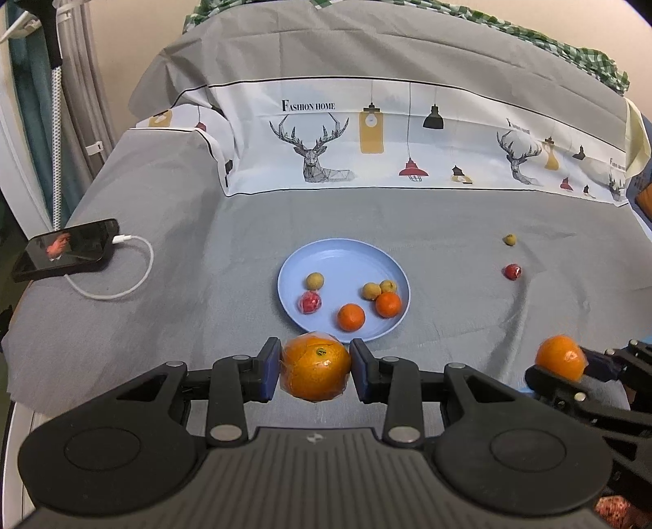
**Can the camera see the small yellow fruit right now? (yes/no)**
yes

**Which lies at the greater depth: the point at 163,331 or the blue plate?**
blue plate

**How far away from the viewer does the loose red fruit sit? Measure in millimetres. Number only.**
502

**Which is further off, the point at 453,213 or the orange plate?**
not in this picture

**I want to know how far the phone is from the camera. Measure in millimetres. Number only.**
270

